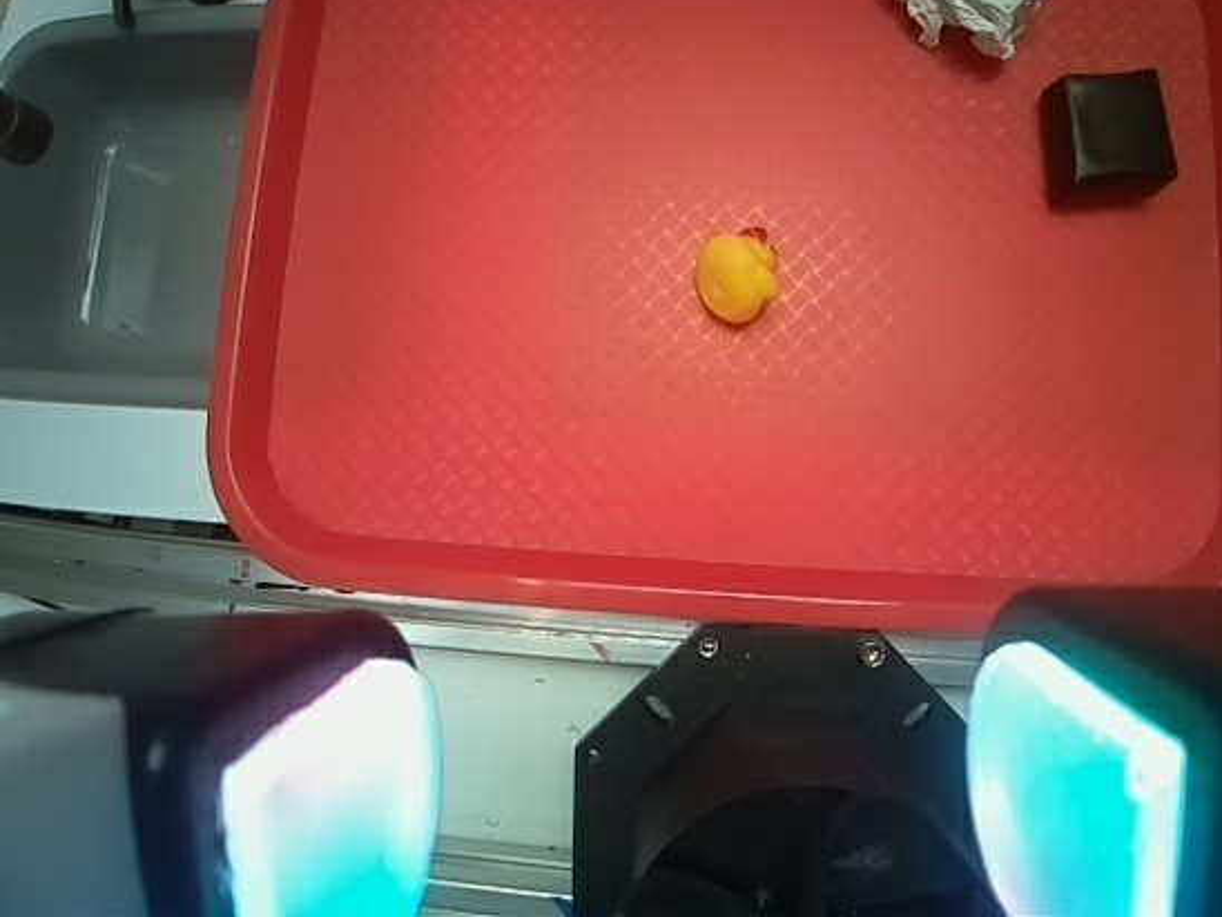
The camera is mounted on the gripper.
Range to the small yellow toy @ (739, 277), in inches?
12.1 inches.

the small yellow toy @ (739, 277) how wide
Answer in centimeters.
3.5 centimeters.

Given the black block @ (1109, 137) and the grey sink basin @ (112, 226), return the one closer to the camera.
The black block.

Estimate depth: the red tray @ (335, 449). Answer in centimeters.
31.9 centimeters.

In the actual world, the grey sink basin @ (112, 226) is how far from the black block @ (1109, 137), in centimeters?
47.5 centimeters.

